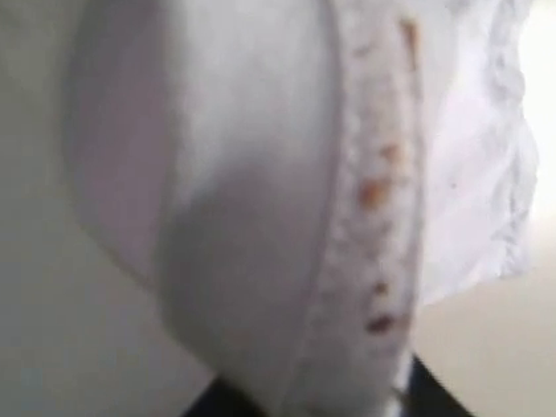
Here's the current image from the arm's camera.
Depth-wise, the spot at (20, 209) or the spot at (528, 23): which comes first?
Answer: The spot at (20, 209).
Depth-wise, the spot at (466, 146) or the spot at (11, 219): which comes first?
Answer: The spot at (11, 219).
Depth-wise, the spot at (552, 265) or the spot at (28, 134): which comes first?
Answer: The spot at (28, 134).
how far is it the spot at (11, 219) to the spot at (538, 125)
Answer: 0.366 meters.
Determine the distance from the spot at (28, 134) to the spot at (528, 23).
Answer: 0.355 meters.
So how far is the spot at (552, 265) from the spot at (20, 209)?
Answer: 0.386 meters.
